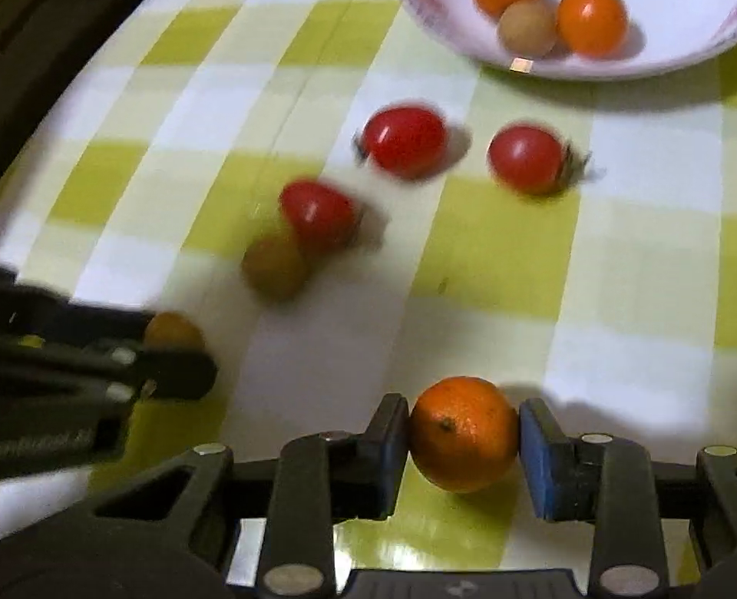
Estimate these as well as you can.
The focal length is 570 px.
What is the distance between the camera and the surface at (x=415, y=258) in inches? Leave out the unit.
8.7
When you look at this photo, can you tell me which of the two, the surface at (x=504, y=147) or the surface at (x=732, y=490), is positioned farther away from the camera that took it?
surface at (x=504, y=147)
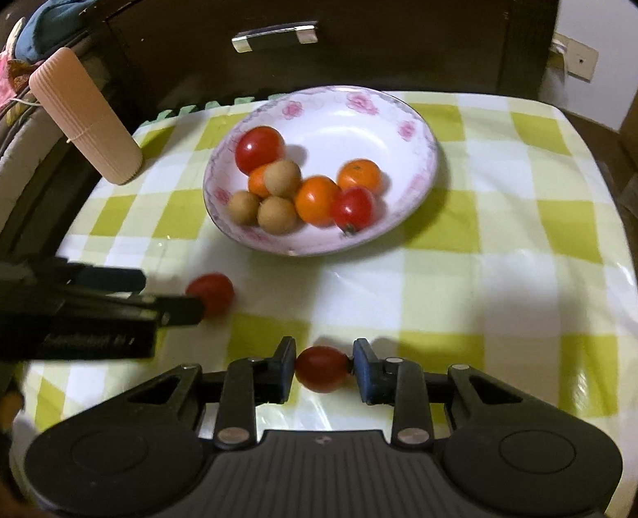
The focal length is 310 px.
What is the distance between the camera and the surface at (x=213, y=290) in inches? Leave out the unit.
7.7
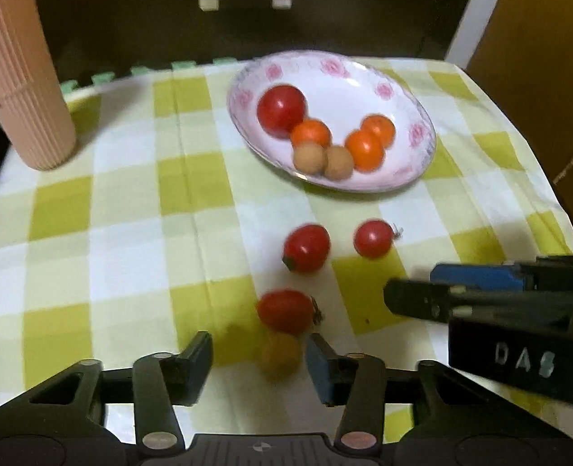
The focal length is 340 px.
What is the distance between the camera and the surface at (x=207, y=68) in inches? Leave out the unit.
13.0
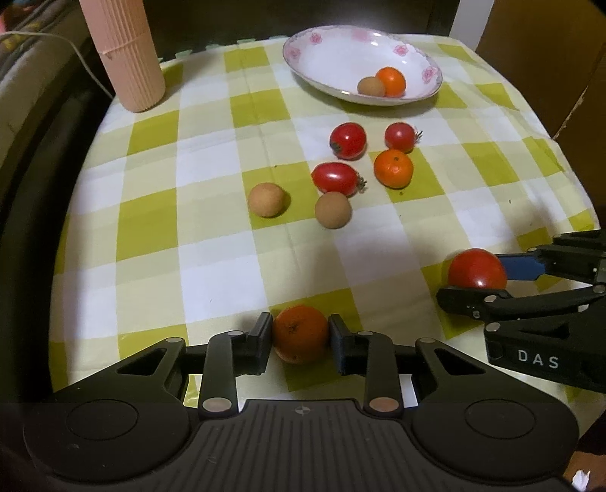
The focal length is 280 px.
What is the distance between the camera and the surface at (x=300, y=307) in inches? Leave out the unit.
5.8
